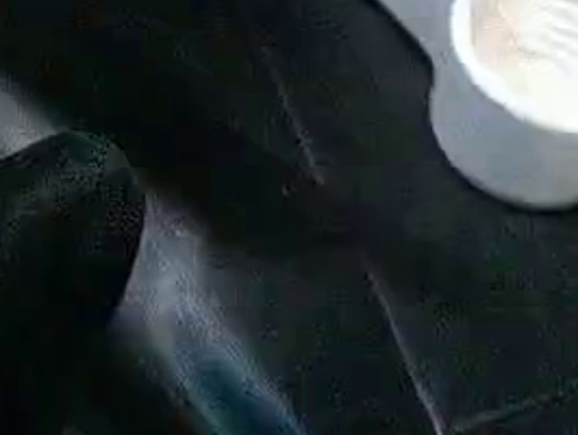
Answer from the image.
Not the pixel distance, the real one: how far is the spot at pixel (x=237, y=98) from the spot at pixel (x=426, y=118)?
6.0 cm
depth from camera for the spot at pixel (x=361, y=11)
29.1 cm
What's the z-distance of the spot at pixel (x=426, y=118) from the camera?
27.0 cm
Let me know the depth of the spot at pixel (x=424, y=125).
26.9 cm
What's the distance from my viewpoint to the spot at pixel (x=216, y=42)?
28.3 cm
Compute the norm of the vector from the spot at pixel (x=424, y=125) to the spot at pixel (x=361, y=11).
5.1 cm
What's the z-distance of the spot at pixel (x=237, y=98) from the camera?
27.3 cm
